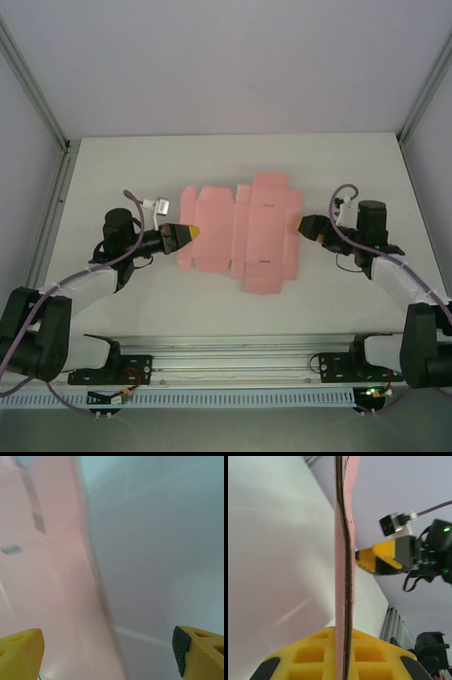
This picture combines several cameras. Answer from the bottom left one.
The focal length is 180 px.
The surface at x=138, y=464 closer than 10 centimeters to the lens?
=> no
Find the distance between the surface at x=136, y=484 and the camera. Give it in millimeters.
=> It's roughly 276 millimeters from the lens.
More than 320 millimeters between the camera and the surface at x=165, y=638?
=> no
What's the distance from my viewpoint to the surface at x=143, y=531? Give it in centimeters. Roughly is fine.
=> It's 25 centimeters away.
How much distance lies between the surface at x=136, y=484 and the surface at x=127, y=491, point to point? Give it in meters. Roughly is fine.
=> Straight line: 0.02 meters.
